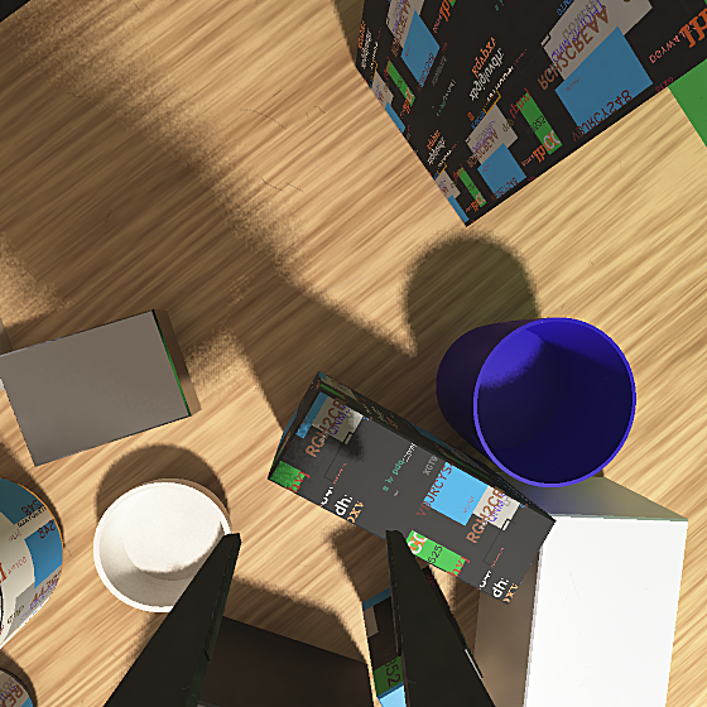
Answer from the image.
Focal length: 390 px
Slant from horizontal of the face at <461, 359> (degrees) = 89
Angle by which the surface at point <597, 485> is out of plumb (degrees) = 0
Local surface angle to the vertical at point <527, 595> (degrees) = 0
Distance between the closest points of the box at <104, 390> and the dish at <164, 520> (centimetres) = 2.1
